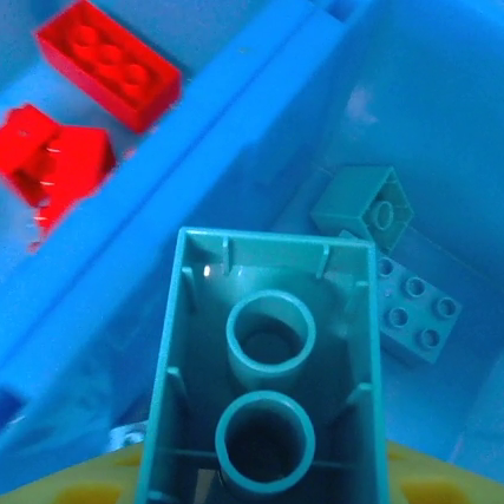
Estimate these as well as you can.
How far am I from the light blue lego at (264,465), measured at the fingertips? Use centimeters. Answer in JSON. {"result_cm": 0.2}
